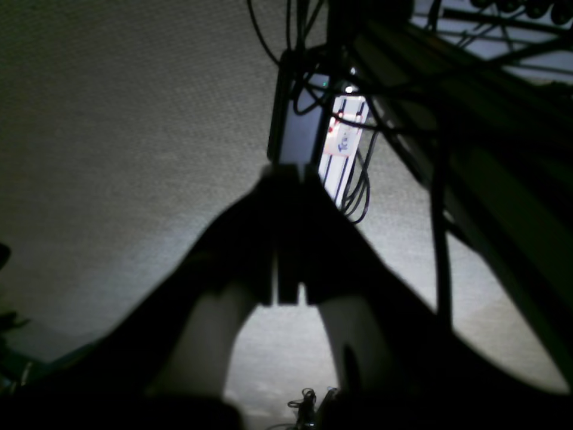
| the pale woven floor at (98,166) depth (from camera) | 66.0 cm. |
